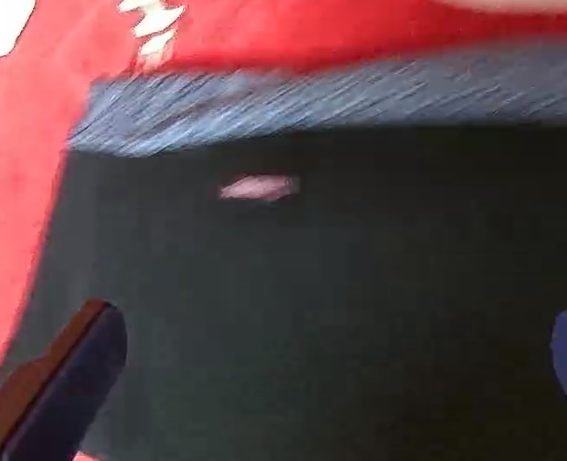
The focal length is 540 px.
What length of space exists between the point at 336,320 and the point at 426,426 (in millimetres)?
52

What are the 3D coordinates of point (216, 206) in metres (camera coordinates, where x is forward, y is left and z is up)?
(0.236, 0.029, 0.010)

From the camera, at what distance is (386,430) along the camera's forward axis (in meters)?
0.180

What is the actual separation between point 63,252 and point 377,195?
0.191m

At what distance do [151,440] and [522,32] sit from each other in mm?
243

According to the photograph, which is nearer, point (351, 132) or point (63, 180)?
point (351, 132)

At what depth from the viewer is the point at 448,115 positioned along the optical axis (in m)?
0.181

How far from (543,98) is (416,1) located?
0.087 meters

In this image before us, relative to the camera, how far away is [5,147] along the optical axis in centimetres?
37.5

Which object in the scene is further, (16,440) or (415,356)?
(415,356)

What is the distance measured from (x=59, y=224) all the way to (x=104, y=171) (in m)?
0.050

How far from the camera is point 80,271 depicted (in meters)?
0.282

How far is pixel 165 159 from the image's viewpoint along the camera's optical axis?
10.08 inches

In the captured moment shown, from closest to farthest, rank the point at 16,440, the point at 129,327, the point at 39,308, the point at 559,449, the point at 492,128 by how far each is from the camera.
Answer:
the point at 16,440 < the point at 559,449 < the point at 492,128 < the point at 129,327 < the point at 39,308

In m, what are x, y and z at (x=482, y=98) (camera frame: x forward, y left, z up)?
(0.172, -0.069, 0.045)

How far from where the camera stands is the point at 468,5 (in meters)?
0.207

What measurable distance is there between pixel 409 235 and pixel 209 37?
0.545ft

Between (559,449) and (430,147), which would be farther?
(430,147)

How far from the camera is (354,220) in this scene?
20.2 cm

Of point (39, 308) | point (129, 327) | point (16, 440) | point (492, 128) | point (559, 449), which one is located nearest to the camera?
point (16, 440)

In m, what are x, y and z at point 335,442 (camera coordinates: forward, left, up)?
(0.189, -0.018, -0.079)

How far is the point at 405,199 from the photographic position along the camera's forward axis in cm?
19.2

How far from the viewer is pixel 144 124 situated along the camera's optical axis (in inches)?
10.46
